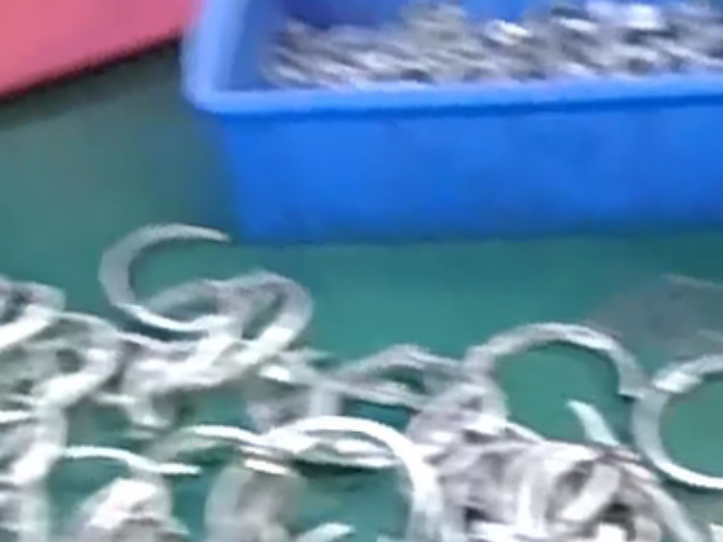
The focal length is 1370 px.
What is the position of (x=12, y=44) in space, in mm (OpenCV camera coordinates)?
(-156, -100, 633)

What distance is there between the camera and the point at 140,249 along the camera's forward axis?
54.5cm

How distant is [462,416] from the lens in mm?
441

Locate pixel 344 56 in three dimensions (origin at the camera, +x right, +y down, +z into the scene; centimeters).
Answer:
(-0.7, -9.8, 63.8)

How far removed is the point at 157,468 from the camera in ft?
1.45

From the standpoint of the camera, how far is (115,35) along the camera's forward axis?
65.1 cm

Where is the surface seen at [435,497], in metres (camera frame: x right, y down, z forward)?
(0.023, 0.069, 0.411)

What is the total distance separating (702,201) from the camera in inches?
20.82

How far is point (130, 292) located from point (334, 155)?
0.09 metres

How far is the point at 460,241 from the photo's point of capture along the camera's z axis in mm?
551

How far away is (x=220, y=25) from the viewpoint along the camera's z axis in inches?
21.11

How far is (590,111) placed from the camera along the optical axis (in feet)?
1.68

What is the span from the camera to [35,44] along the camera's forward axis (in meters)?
0.64
